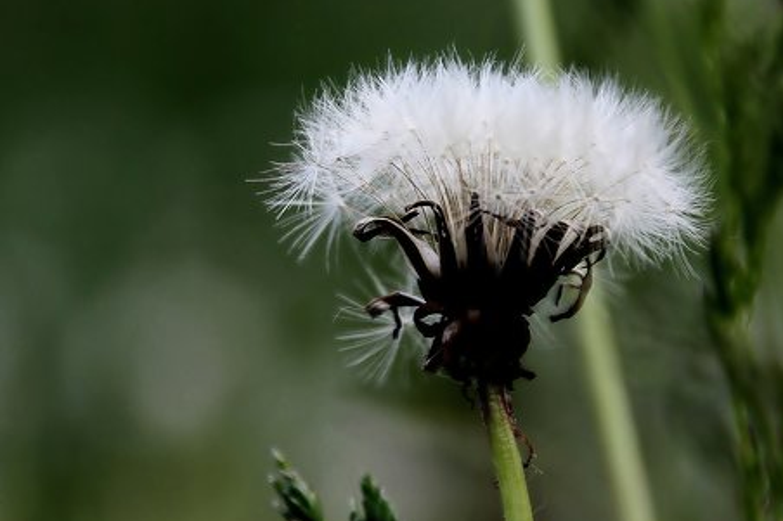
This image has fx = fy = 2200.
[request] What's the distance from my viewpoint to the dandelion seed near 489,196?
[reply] 0.163 m
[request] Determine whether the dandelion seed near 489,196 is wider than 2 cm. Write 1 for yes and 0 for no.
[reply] 1
